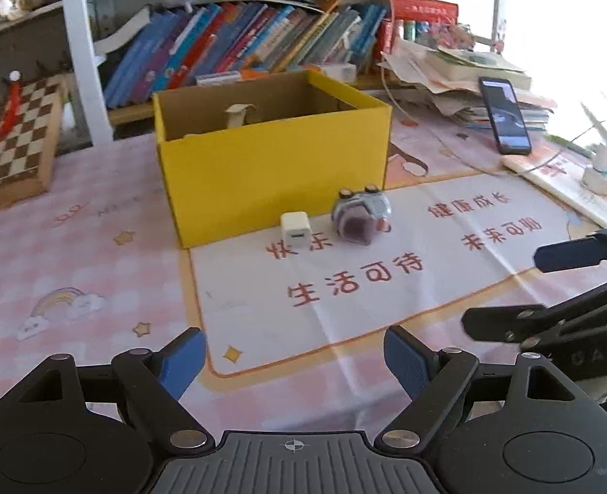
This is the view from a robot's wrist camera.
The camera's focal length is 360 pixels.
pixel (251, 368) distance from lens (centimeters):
25.5
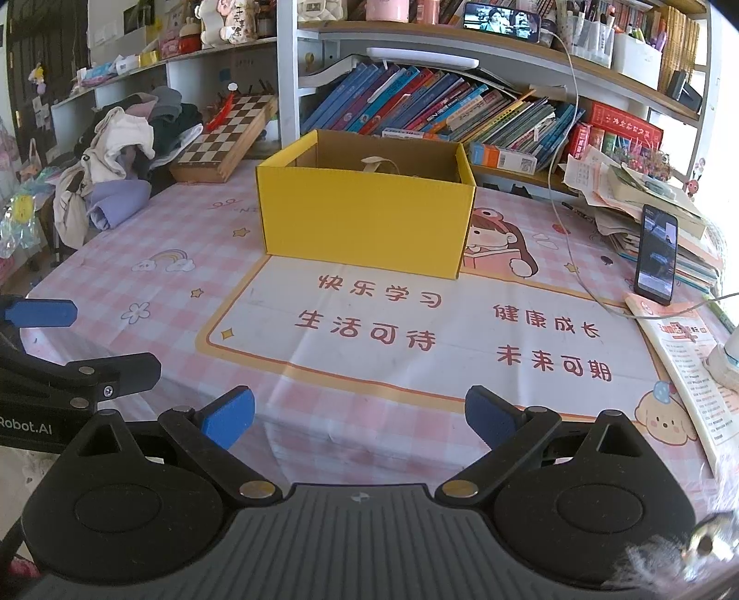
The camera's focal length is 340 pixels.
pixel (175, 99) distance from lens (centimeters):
65.8
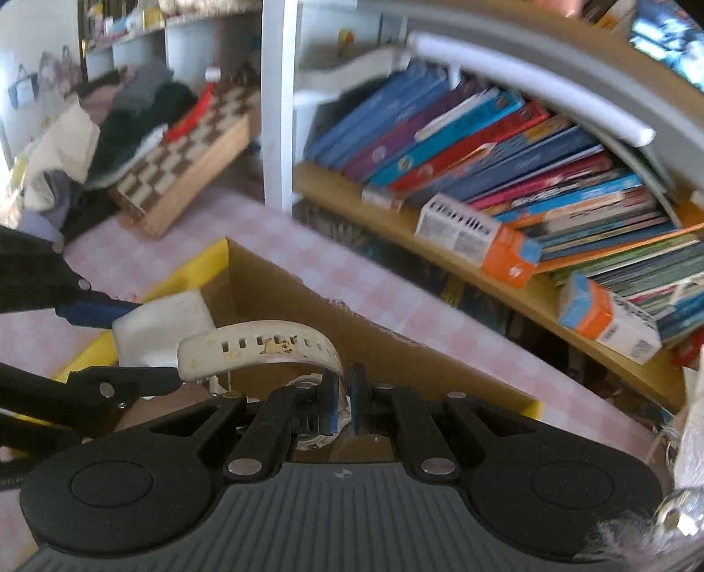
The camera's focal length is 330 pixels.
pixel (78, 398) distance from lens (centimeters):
8.7
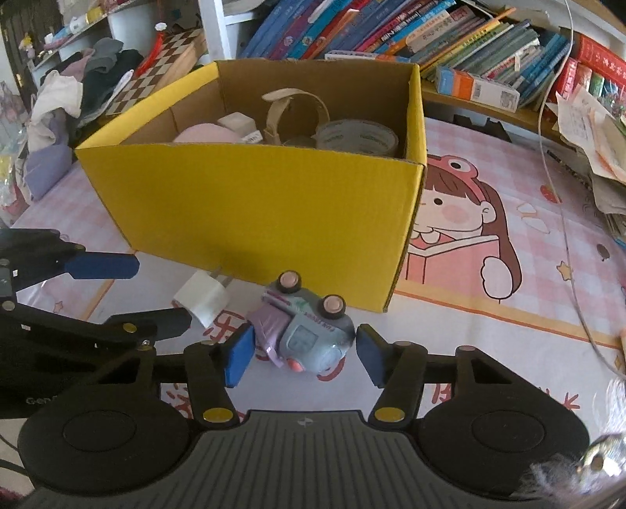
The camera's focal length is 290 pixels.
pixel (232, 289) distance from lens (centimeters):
21.5
